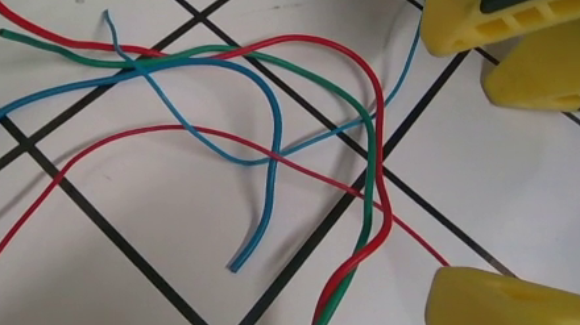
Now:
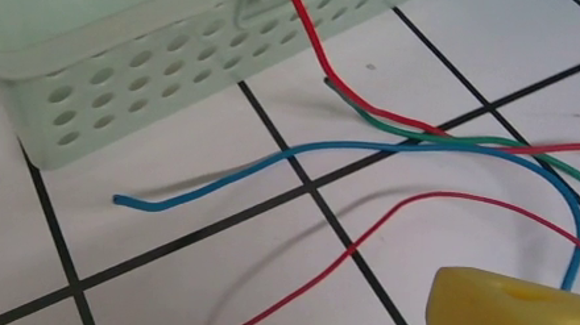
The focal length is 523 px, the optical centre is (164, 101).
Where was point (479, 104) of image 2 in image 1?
[190, 16]
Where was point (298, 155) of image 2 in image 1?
[10, 114]
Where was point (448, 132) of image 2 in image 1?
[164, 50]
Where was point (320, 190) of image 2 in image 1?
[38, 144]
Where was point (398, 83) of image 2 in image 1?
[110, 12]
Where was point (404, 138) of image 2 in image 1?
[117, 69]
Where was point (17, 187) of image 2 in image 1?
out of view
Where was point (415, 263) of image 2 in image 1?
[144, 192]
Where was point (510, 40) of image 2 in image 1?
out of view
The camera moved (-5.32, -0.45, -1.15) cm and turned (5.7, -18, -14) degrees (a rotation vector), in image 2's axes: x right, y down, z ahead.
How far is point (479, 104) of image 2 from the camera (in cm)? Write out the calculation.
Same point in image 1: (190, 16)
Lens distortion: small
With the camera's turn undone = (190, 16) rotated by (-5.7, 18, 14) degrees = (376, 95)
Disparity in x = 376 - 479 = -103 px
Pixels from centre = 376 - 164 = 212 px
Depth = (focal length * move right - pixels from centre * move ahead) / disparity = (523 * (-5.32) - 212 * (-1.15)) / (-103) = (-2782.36 - (-243.8)) / (-103) = -2538.56 / (-103) = 24.6 cm
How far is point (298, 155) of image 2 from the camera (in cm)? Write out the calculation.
Same point in image 1: (10, 114)
Lens distortion: small
With the camera's turn undone = (10, 114) rotated by (-5.7, 18, 14) degrees = (172, 148)
Disparity in x = 172 - 298 = -126 px
Pixels from centre = 172 - 164 = 8 px
Depth = (focal length * move right - pixels from centre * move ahead) / disparity = (523 * (-5.32) - 8 * (-1.15)) / (-126) = (-2782.36 - (-9.2)) / (-126) = -2773.16 / (-126) = 22.0 cm
